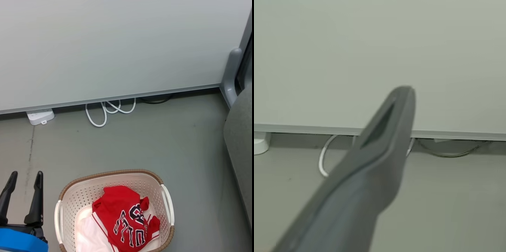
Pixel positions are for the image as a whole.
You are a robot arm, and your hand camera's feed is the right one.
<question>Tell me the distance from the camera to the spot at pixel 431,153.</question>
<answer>approximately 0.861 m</answer>
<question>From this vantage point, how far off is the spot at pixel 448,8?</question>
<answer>approximately 0.622 m</answer>
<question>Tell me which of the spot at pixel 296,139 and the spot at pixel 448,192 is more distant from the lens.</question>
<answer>the spot at pixel 296,139</answer>
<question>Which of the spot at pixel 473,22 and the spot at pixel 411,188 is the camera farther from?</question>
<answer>the spot at pixel 411,188</answer>
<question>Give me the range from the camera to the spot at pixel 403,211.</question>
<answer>approximately 0.742 m</answer>
